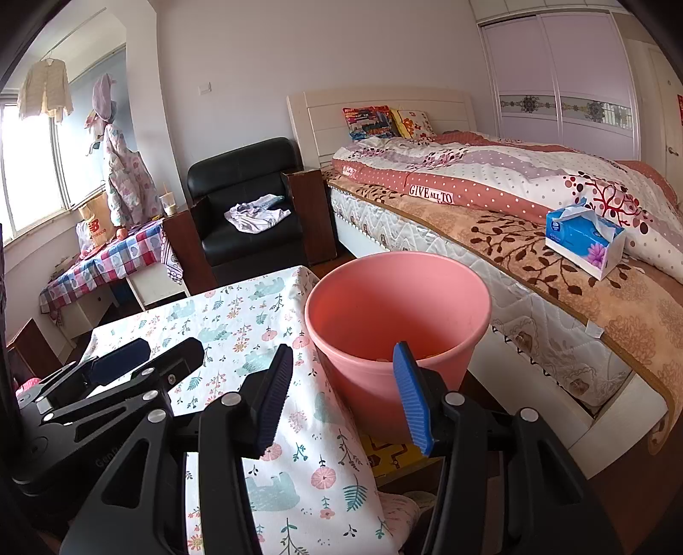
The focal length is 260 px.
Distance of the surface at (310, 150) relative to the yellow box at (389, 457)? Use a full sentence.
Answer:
The surface at (310, 150) lies at a distance from the yellow box at (389, 457) of about 1.91 m.
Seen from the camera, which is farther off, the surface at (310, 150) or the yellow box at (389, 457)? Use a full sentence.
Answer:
Comparing how far the surface at (310, 150) and the yellow box at (389, 457) are from the camera, the farther is the surface at (310, 150).
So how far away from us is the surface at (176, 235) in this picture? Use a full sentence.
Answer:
From the viewpoint of this photo, the surface at (176, 235) is 1.19 m away.
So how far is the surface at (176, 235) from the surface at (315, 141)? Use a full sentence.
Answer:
Measured in 3D, the distance from the surface at (176, 235) to the surface at (315, 141) is 1.18 m.
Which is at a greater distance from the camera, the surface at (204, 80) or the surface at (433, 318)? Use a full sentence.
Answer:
Looking at the surface at (204, 80) and the surface at (433, 318), the one further back is the surface at (204, 80).
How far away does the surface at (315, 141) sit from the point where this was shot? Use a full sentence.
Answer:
The distance between the lens and the surface at (315, 141) is 1.74 m.
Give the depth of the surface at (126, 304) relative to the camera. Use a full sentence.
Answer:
The surface at (126, 304) sits 1.59 m from the camera.
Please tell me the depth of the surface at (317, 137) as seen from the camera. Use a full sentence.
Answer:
The estimated depth of the surface at (317, 137) from the camera is 1.73 m.
